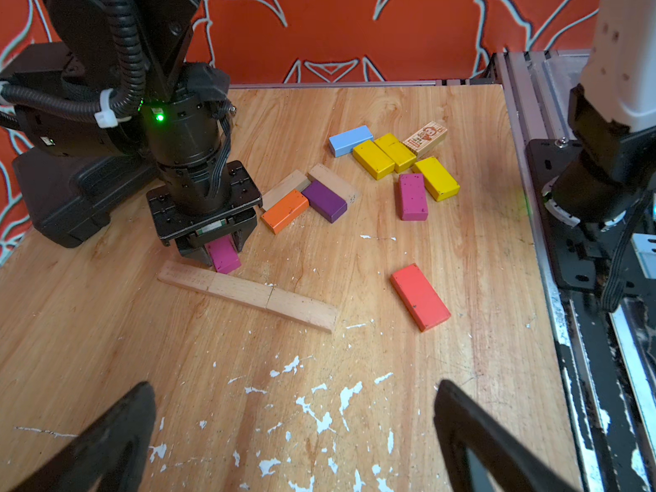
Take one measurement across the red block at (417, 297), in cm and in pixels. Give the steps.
Physical size ≈ 3.4 cm
Edges: (405, 305), (433, 288)
Size in pixels = sqrt((433 - 405)^2 + (305 - 288)^2) = 33 px
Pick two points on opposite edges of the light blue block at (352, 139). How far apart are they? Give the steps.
Physical size ≈ 6.4 cm
Edges: (331, 147), (372, 133)
Size in pixels = sqrt((372 - 331)^2 + (147 - 133)^2) = 43 px
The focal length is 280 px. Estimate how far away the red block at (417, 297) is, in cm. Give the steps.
Distance from the camera = focal length * physical size / size in pixels = 280 * 3.4 / 33 = 28.8 cm
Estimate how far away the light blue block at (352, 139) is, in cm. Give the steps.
Distance from the camera = focal length * physical size / size in pixels = 280 * 6.4 / 43 = 41.7 cm
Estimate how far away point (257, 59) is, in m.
0.607
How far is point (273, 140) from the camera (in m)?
0.474
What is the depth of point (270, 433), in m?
0.261
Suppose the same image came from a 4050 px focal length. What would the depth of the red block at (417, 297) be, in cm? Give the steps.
Distance from the camera = focal length * physical size / size in pixels = 4050 * 3.4 / 33 = 417.3 cm
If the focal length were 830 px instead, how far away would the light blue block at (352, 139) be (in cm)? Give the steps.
Distance from the camera = focal length * physical size / size in pixels = 830 * 6.4 / 43 = 123.5 cm
